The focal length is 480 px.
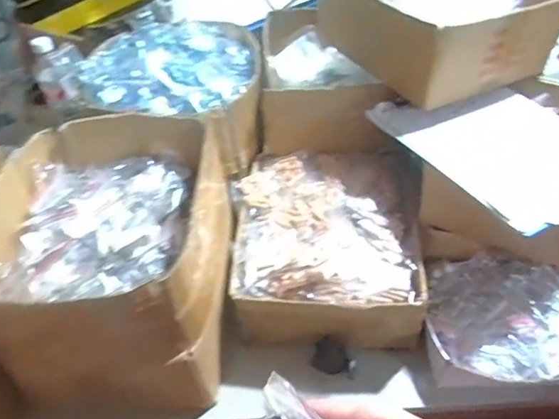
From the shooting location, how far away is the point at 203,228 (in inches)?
23.24

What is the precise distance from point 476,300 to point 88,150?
59.2cm

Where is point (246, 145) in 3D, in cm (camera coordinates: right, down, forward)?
(-5.3, -10.4, 80.0)

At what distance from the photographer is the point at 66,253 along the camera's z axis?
0.599 meters

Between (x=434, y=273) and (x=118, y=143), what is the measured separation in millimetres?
501

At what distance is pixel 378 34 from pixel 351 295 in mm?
360

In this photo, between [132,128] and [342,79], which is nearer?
[132,128]

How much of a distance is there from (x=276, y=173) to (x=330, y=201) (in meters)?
0.118

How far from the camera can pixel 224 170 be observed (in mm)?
744

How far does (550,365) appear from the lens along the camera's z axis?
22.68 inches

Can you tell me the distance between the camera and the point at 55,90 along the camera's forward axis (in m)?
1.027

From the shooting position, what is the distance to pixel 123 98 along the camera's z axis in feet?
2.508

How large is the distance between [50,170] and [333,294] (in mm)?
453

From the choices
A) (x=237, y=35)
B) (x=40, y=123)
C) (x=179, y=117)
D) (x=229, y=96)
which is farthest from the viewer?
(x=40, y=123)

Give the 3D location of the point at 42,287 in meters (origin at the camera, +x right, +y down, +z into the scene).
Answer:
(-0.272, 0.091, 0.571)

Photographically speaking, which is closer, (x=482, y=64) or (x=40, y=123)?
(x=482, y=64)

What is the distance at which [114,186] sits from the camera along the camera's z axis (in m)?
0.700

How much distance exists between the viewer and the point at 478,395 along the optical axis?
1.994 ft

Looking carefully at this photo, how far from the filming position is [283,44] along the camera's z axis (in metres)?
1.005

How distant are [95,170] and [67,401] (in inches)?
12.86

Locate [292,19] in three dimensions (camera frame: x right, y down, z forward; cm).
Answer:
(2.8, -38.0, 97.4)

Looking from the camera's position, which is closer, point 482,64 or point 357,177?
point 482,64

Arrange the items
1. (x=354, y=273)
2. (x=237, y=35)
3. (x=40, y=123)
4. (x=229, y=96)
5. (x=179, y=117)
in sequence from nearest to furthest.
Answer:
(x=354, y=273) → (x=179, y=117) → (x=229, y=96) → (x=237, y=35) → (x=40, y=123)
